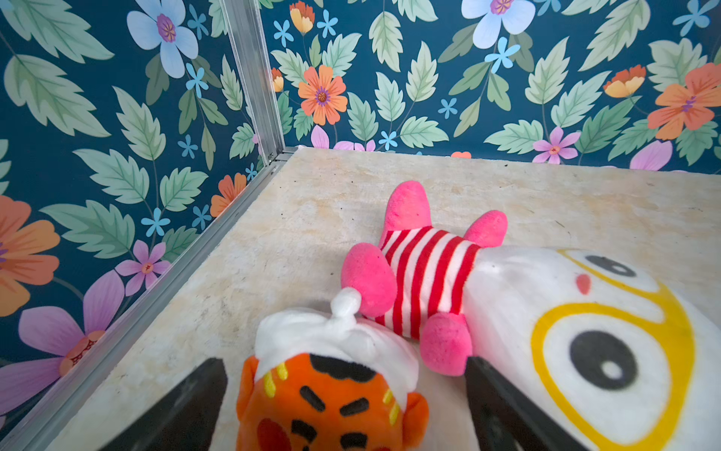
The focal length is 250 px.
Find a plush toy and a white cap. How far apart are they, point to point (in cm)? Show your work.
Plush toy: at (329, 379), depth ≈ 11.9 cm
White cap: at (296, 331), depth ≈ 13.5 cm
Gap in the image plane ≈ 2.4 cm
Depth gap = 13.5 - 11.9 = 1.6 cm
Straight-line distance = √(gap in the image plane² + depth gap²) = √(2.4² + 1.6²) = 2.9 cm
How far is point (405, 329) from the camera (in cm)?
16.3
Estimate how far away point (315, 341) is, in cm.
13.0
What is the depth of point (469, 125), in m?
0.383
